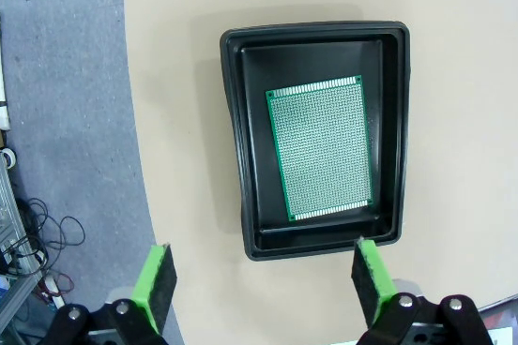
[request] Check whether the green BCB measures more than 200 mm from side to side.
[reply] no
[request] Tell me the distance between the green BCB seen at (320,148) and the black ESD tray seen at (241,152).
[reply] approximately 72 mm
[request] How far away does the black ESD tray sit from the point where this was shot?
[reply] approximately 250 mm
